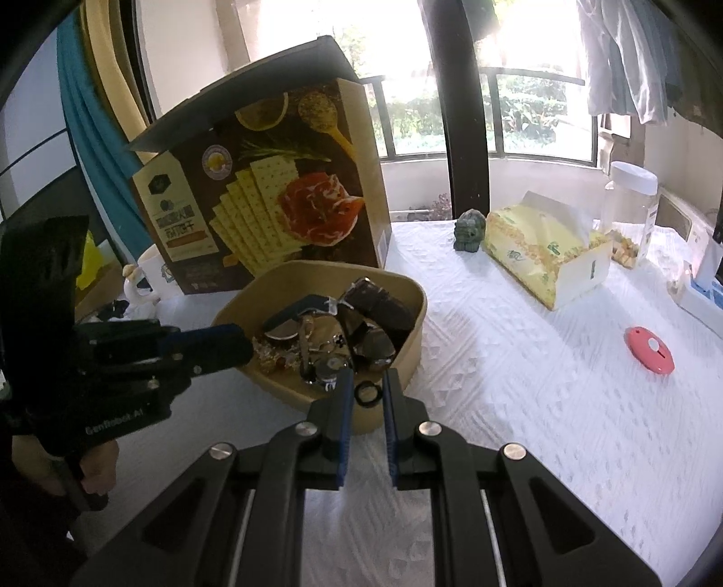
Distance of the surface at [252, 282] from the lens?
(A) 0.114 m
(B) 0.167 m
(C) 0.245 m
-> (C)
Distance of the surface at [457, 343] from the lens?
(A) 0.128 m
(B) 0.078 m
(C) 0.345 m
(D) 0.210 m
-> (D)
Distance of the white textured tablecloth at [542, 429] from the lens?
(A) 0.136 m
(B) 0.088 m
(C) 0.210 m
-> (A)
